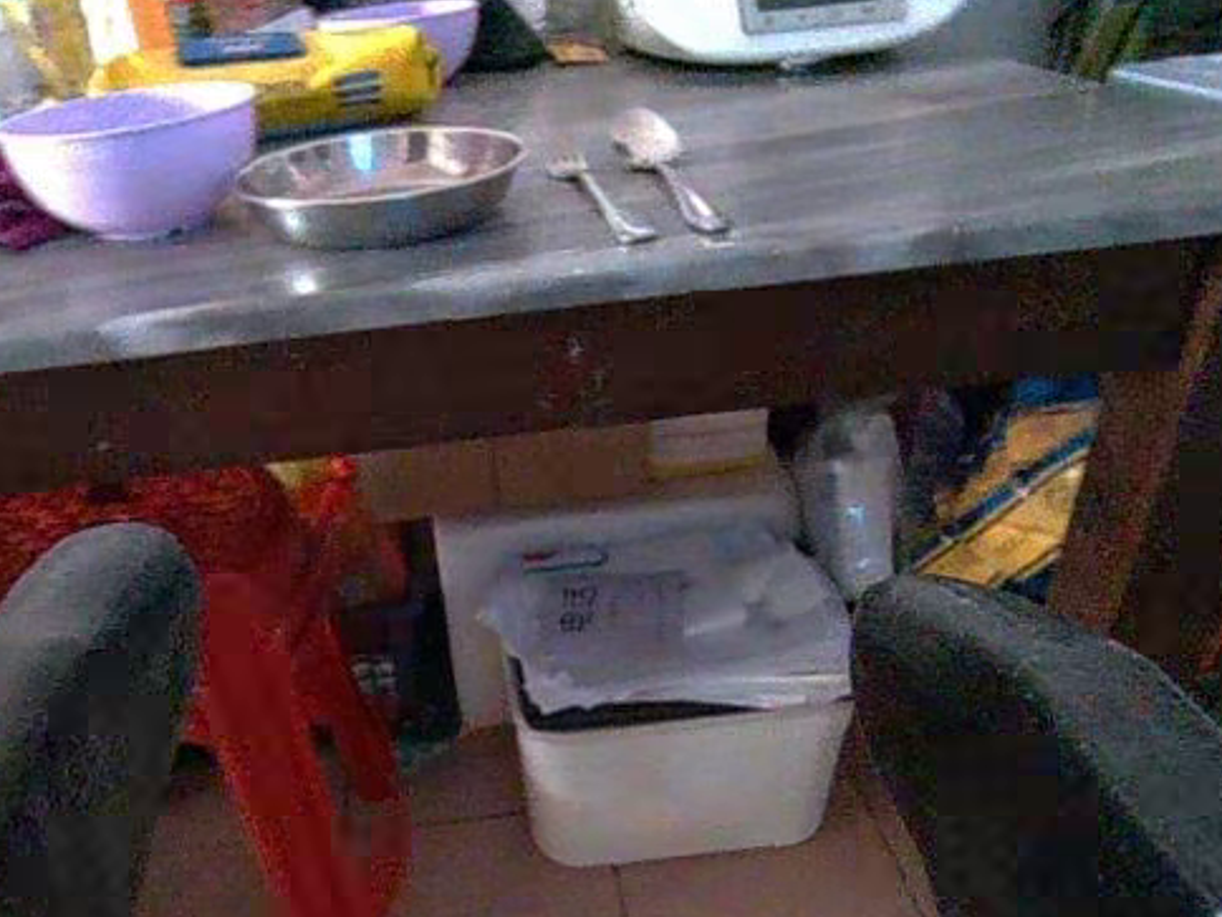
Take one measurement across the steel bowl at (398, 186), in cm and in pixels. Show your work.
True span ~ 13.1 cm
Edge pixels: (244, 199), (510, 177)
Span in pixels = sqrt((510 - 244)**2 + (199 - 177)**2) = 267 px
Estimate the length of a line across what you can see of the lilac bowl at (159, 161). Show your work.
True span ~ 12.4 cm
Edge pixels: (17, 181), (252, 149)
Span in pixels = sqrt((252 - 17)**2 + (181 - 149)**2) = 237 px
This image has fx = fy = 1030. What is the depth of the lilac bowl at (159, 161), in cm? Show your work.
Distance from the camera = focal length * true span / span in pixels = 1030 * 12.4 / 237 = 53.9 cm
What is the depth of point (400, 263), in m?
0.485
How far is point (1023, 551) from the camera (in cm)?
89.8
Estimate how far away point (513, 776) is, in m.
1.157
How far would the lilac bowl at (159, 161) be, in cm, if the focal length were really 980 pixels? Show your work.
Distance from the camera = focal length * true span / span in pixels = 980 * 12.4 / 237 = 51.3 cm
